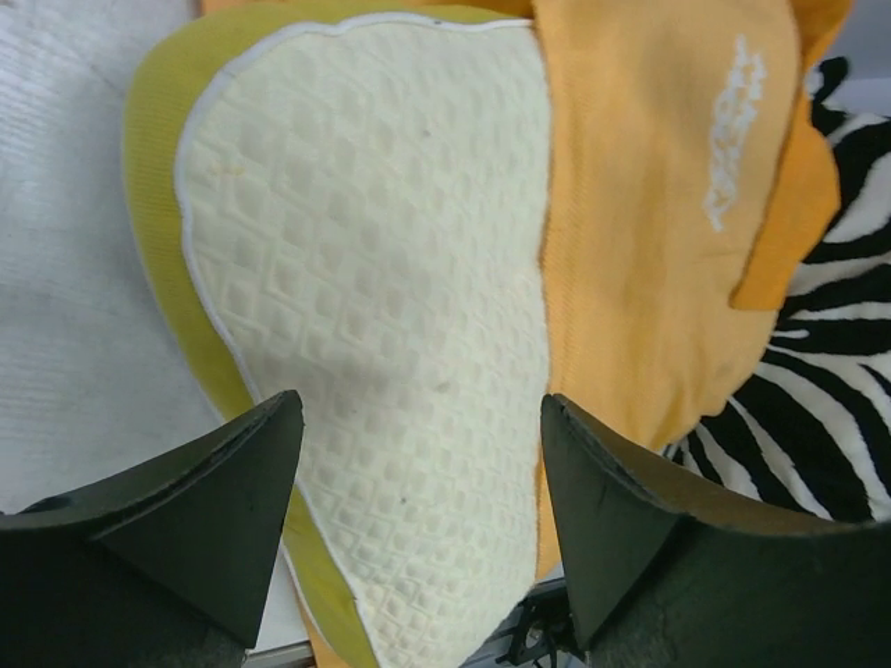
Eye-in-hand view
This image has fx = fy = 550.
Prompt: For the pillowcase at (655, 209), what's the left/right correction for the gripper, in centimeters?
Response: 13.4 cm right

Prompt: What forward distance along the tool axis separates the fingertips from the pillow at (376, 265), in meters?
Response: 0.061 m

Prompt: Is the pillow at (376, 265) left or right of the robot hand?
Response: Left

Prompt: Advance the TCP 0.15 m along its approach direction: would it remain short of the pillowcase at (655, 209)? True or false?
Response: True

